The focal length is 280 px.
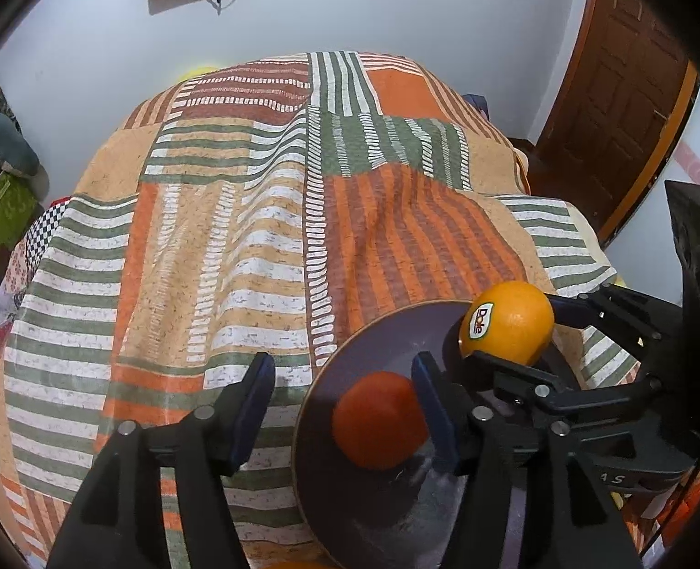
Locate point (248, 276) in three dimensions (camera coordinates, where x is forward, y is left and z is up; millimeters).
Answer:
(176, 66, 5)

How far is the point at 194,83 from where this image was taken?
0.289m

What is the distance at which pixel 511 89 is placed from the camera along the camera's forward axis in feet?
3.975

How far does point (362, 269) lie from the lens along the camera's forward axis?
0.205 metres

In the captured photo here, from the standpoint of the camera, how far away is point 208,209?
228mm

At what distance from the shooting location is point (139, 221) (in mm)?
206

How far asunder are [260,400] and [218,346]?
83 mm

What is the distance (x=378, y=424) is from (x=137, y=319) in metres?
0.168

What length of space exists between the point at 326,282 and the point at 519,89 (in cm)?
193.2

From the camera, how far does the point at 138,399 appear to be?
13.1 cm

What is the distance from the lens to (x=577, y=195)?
1.353 meters

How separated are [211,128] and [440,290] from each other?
29.9 cm

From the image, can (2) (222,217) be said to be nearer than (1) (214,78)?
Yes

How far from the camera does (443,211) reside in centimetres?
25.7

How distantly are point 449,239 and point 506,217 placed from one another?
0.280ft

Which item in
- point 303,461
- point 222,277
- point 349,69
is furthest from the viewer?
point 349,69

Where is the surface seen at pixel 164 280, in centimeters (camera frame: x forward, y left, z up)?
(17.7, 13.8, 0.3)

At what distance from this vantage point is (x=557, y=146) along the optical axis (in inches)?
54.86

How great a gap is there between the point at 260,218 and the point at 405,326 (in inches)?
5.12

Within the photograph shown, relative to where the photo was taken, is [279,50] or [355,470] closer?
[355,470]

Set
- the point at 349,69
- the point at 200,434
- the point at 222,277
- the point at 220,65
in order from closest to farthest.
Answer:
the point at 200,434, the point at 222,277, the point at 349,69, the point at 220,65

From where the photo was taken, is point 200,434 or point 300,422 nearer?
point 200,434

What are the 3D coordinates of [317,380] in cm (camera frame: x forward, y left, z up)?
(14.9, 1.8, -5.3)
